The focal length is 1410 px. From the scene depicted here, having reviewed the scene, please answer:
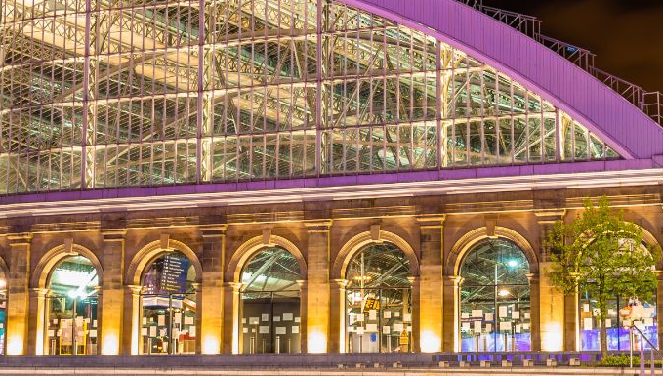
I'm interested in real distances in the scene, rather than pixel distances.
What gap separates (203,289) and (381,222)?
325 inches

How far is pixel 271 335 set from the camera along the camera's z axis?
6799 cm

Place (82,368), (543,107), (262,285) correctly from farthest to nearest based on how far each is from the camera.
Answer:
(262,285), (543,107), (82,368)

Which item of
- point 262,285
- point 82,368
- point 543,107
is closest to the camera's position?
point 82,368

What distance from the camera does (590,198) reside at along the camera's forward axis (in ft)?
182

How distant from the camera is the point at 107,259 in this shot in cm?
6211

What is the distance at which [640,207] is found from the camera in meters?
55.2

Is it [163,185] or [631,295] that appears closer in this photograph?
[631,295]

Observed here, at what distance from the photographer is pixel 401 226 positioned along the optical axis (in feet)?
191

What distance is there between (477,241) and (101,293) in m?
16.8

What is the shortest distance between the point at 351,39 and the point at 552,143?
949cm

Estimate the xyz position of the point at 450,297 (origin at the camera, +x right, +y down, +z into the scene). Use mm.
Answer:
(4716, 4327, 56693)

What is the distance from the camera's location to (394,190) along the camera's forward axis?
57.7 m

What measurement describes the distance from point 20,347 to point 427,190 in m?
19.8

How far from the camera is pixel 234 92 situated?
60381 millimetres

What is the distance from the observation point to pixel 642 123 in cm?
5508

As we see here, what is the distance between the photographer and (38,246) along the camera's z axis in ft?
209

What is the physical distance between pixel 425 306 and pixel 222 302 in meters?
8.94

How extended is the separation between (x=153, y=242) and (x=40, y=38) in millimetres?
11178

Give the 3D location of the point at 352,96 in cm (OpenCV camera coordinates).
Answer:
(85, -382, 5874)

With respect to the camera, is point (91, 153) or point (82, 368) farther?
point (91, 153)

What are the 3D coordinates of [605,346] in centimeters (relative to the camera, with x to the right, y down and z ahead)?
(964, 554, 5053)

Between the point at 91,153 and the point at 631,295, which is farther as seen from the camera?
the point at 91,153
